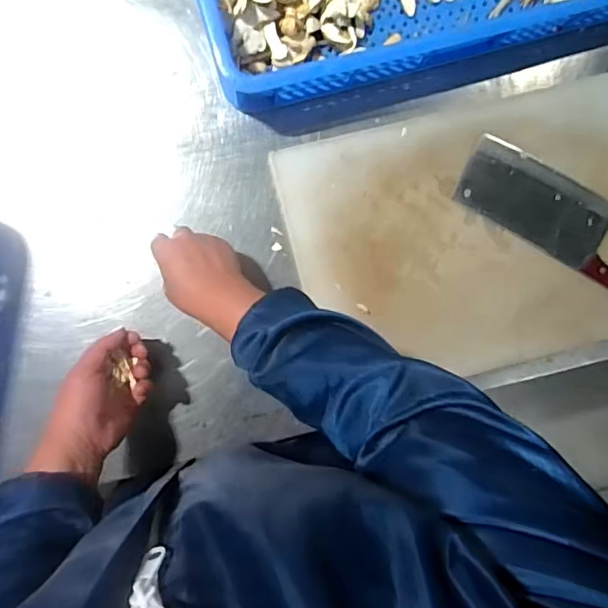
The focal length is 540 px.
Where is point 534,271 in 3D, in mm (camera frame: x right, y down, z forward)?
(276, -43, 657)

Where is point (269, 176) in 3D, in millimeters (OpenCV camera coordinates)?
(-43, -157, 638)

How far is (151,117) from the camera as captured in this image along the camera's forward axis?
65.5 centimetres

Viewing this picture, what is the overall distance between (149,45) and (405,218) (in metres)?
0.38

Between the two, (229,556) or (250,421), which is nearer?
(229,556)

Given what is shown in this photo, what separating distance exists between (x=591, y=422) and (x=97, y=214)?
54.39 inches

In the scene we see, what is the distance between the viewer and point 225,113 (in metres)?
0.63

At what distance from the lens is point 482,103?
65.2cm

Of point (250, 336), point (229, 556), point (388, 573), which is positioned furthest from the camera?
point (250, 336)

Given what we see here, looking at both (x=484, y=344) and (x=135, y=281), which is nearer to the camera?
(x=484, y=344)

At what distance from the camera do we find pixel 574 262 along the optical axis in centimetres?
65.1

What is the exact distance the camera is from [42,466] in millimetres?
477

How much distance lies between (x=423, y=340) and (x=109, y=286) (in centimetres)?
43.4

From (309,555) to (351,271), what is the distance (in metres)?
0.43

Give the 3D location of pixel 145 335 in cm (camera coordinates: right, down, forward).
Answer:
(-18.9, 3.4, 63.7)

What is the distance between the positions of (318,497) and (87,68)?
23.90 inches

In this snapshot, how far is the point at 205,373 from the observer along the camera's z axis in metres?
0.66

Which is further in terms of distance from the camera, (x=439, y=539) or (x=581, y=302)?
(x=581, y=302)

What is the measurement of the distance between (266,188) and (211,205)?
7.1cm

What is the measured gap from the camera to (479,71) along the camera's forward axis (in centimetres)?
65.5

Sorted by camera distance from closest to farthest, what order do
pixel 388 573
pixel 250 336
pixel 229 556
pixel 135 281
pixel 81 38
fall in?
pixel 388 573 → pixel 229 556 → pixel 250 336 → pixel 81 38 → pixel 135 281

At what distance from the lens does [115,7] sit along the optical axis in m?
0.61

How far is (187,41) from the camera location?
609 mm
